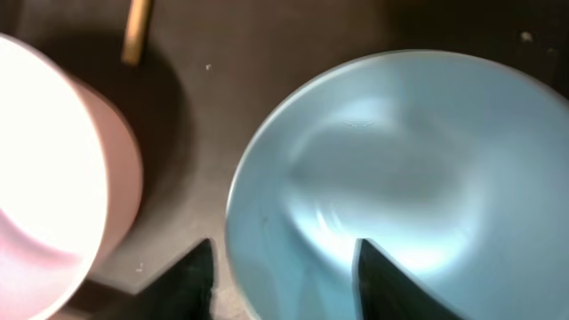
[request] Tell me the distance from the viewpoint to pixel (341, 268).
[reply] ~14.4 centimeters
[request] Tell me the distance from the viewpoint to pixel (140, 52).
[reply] ~14.9 centimeters
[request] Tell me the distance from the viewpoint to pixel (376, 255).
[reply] ~7.2 centimeters
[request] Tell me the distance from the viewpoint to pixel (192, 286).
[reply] ~6.6 centimeters
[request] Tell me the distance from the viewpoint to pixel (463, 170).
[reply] ~14.0 centimeters
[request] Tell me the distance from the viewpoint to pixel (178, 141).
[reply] ~15.1 centimeters
